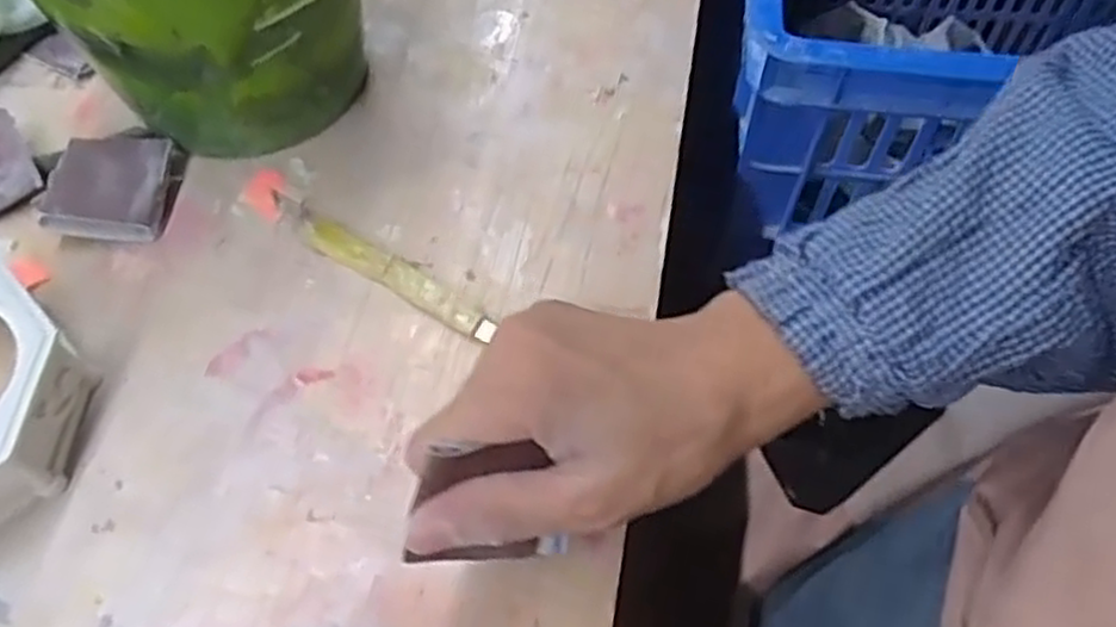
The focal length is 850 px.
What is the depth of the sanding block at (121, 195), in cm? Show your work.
Opposite edges: (45, 184), (182, 183)
True span ≈ 6.2 cm
Span in the image = √((182 − 45)² + (184 − 183)²) = 137 px
Distance from the camera = focal length × true span / span in the image = 850 × 6.2 / 137 = 38.5 cm
